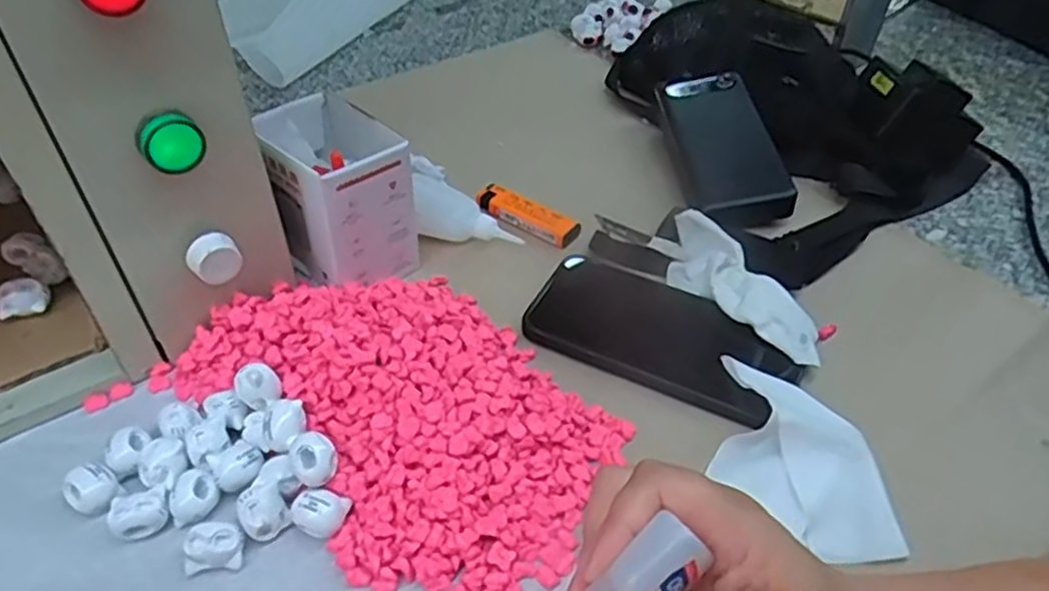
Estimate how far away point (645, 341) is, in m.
0.43
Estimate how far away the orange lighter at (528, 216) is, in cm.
52.8
